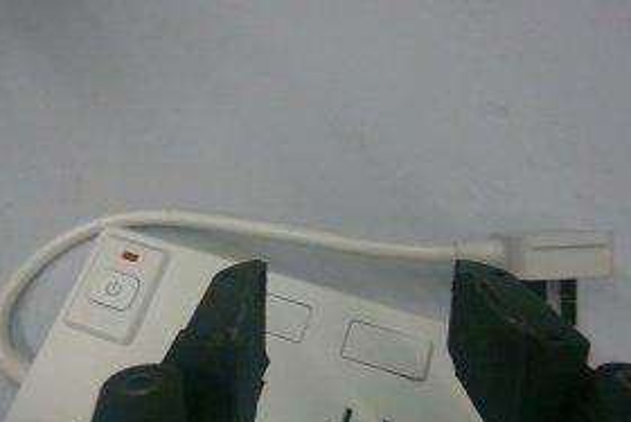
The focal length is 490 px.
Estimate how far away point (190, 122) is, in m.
0.24
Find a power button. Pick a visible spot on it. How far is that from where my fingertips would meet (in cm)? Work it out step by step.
Where the fingertips would meet: at (353, 298), depth ~ 11.2 cm
Power button: at (113, 287), depth ~ 18.4 cm
Forward = object depth - fingertip depth = 18.4 - 11.2 = 7.2 cm
Right of the fingertips ~ -8.5 cm
Down from the fingertips ~ 0.0 cm
Distance = sqrt(forward**2 + right**2 + down**2) = sqrt(7.2**2 + (-8.5)**2 + 0.0**2) = 11.1 cm
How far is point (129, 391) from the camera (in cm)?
6.7
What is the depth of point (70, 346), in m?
0.18
